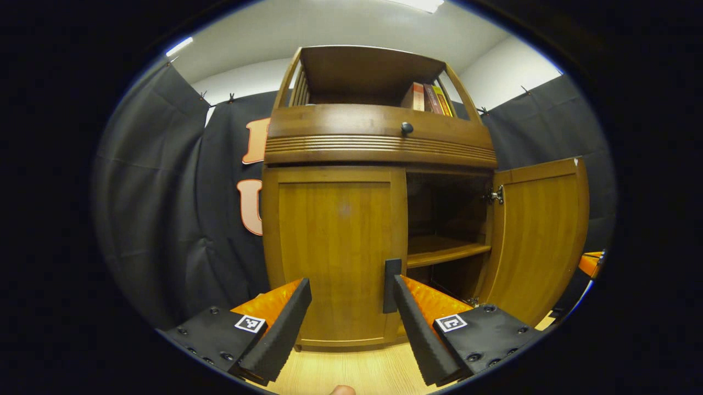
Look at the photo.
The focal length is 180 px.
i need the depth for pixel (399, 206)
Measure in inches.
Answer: about 13.1 in
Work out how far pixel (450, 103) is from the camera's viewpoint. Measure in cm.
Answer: about 48.5 cm
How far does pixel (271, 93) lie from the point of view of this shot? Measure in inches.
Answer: about 34.2 in
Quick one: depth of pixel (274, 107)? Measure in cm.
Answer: about 33.7 cm
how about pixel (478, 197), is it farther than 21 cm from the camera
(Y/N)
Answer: Y
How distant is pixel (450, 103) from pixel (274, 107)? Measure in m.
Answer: about 0.597 m
